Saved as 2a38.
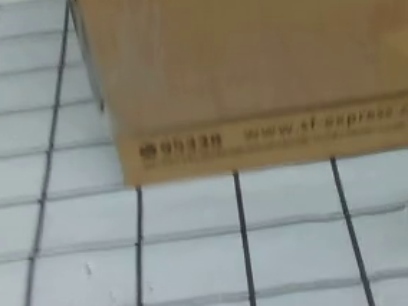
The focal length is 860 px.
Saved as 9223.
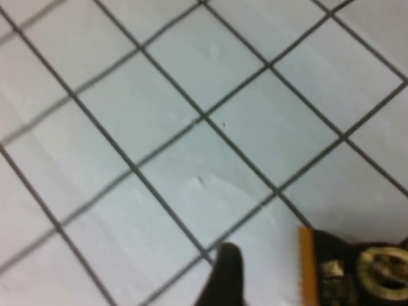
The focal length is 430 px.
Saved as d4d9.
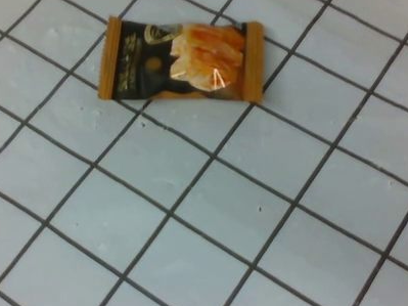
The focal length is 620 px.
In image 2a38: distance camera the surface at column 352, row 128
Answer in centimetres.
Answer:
About 43.8 cm from the camera.
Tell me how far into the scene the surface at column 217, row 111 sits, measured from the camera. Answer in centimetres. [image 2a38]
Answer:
It's 42.0 cm away.
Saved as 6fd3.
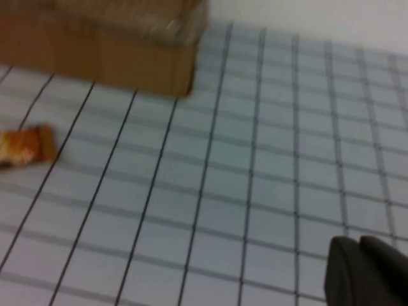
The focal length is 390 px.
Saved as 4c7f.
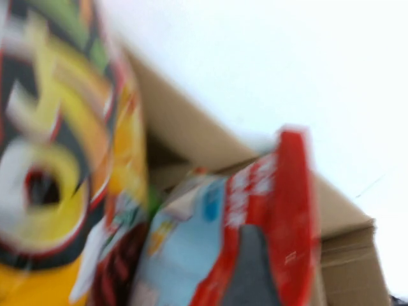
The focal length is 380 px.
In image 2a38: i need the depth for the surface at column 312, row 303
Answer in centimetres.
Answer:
38.0 cm from the camera.
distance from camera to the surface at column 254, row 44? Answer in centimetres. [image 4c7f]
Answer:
Approximately 35.3 cm.
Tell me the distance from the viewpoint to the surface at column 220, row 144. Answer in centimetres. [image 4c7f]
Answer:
36.2 cm, roughly.
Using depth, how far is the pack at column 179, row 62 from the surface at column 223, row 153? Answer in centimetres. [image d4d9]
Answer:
I'd say 5.3 cm.
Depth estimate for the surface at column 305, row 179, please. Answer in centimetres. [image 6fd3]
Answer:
It's roughly 40.5 cm from the lens.
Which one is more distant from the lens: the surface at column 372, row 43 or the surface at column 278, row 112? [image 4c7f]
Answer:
The more distant is the surface at column 278, row 112.
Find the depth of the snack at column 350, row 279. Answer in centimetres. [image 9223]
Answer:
Looks like 15.4 cm.
